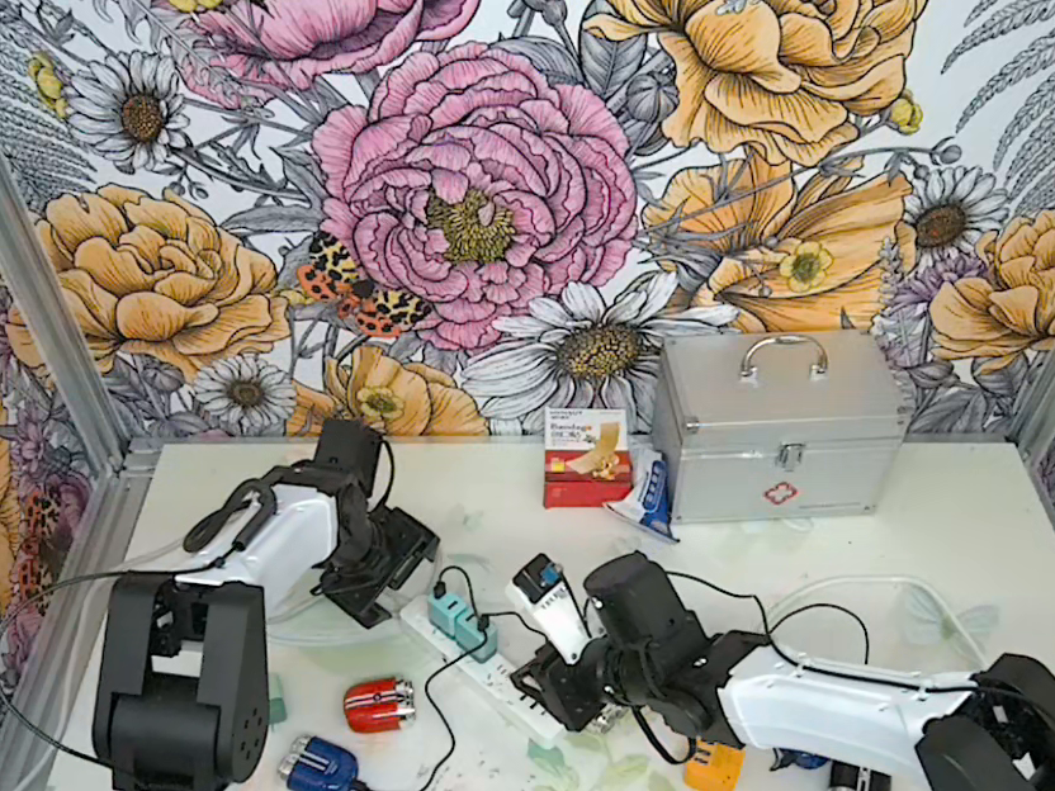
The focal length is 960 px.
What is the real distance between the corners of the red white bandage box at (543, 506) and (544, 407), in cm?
14.0
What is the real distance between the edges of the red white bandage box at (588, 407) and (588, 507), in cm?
14.7
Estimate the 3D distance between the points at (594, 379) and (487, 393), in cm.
13.6
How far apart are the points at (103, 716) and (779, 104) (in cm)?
80.7
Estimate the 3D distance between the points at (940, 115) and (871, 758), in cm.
68.2
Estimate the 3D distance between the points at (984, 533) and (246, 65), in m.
0.957
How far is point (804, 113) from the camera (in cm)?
95.1
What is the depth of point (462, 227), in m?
1.044
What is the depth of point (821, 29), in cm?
88.7
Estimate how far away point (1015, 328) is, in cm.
115.2
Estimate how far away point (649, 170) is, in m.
0.991
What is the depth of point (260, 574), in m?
0.654
